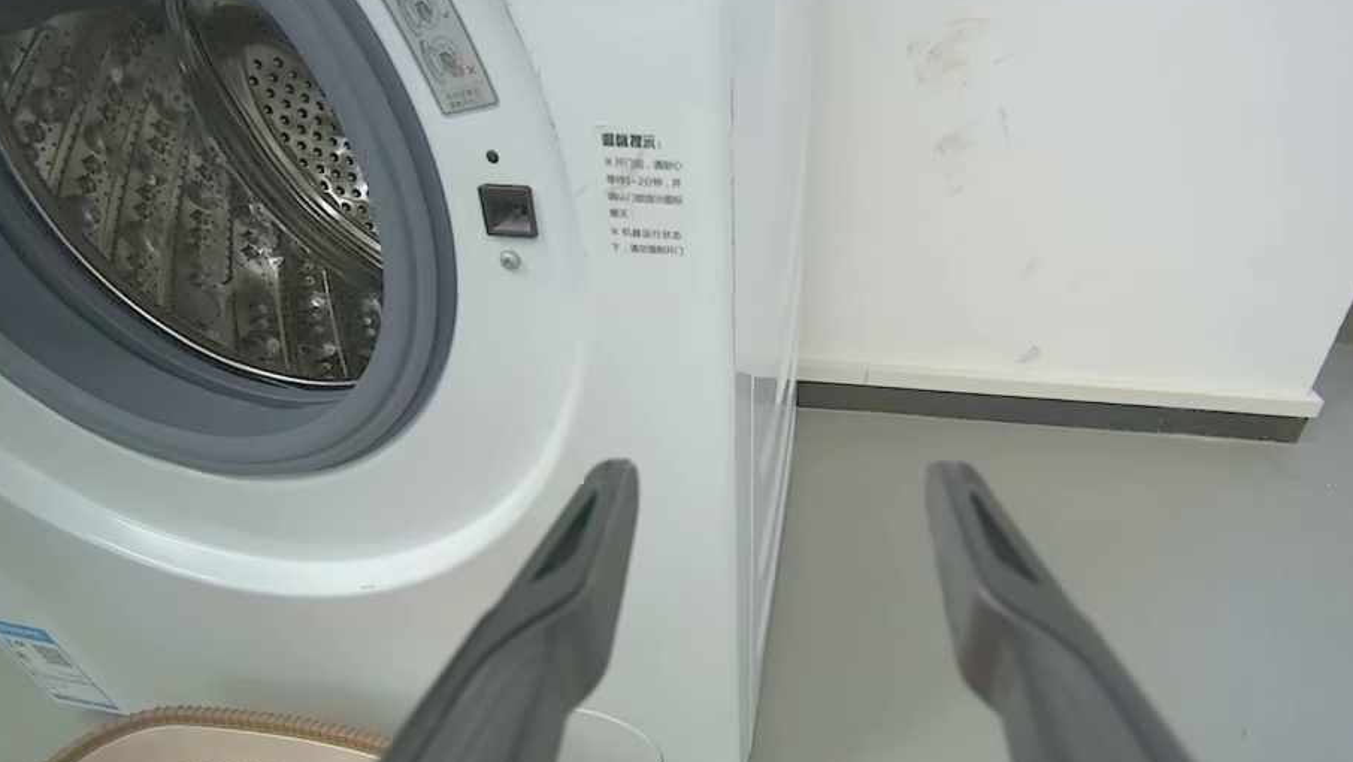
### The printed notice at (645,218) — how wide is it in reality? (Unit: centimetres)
3 cm.

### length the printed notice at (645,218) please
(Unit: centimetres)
5 cm.

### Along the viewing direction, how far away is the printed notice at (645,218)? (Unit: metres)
0.29 m.

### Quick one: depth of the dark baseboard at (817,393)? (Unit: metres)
1.04 m.

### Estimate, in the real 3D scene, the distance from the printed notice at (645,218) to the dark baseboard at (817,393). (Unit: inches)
30 in.

